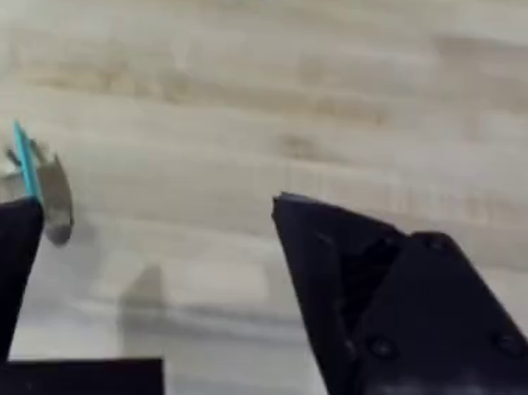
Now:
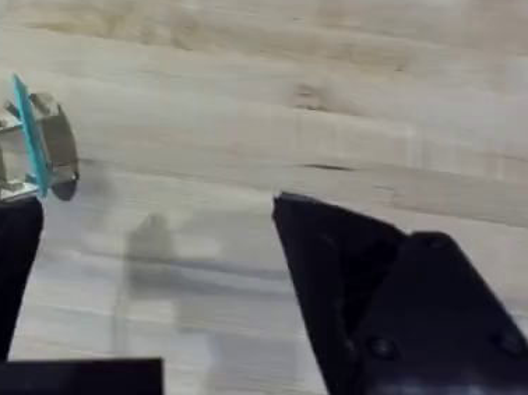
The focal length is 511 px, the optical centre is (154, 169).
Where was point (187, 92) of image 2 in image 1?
[180, 143]
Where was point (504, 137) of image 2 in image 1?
[484, 185]
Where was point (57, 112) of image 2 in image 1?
[54, 160]
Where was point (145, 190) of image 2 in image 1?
[140, 237]
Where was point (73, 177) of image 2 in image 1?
[68, 223]
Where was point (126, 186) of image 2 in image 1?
[120, 233]
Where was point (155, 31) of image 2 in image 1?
[148, 88]
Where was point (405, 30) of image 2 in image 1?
[382, 86]
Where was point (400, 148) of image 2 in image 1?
[385, 196]
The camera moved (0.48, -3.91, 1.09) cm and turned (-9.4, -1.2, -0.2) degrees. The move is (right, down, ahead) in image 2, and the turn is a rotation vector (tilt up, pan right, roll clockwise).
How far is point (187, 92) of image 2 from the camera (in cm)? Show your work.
In image 1: (180, 143)
Lens distortion: small
With the camera's turn undone = (180, 143) rotated by (9.4, 1.2, 0.2) degrees = (192, 57)
Disparity in y = 57 - 92 = -35 px
Pixels from centre = 57 - 169 = -112 px
Depth = (focal length * move down - pixels from centre * move ahead) / disparity = (511 * (-3.91) - (-112) * 1.09) / (-35) = (-1998.01 - (-122.08)) / (-35) = -1875.93 / (-35) = 53.6 cm
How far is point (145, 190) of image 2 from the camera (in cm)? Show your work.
In image 1: (140, 237)
Lens distortion: small
With the camera's turn undone = (140, 237) rotated by (9.4, 1.2, 0.2) degrees = (151, 153)
Disparity in y = 153 - 190 = -37 px
Pixels from centre = 153 - 169 = -16 px
Depth = (focal length * move down - pixels from centre * move ahead) / disparity = (511 * (-3.91) - (-16) * 1.09) / (-37) = (-1998.01 - (-17.44)) / (-37) = -1980.57 / (-37) = 53.5 cm
